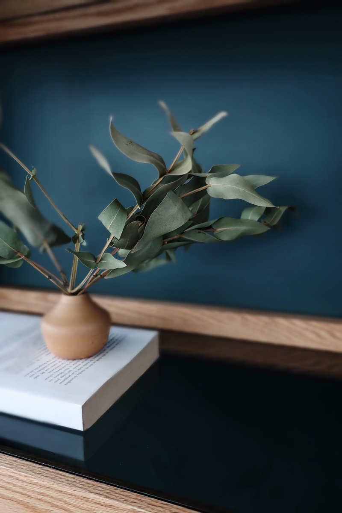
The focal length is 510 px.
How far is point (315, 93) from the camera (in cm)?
71.6
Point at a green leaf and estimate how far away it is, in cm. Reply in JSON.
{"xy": [235, 190], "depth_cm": 53.7}
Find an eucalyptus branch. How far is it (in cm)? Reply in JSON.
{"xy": [75, 260], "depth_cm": 62.3}
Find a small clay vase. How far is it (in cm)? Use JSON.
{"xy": [76, 327], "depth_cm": 61.1}
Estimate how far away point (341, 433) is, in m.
0.569
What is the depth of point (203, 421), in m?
0.588
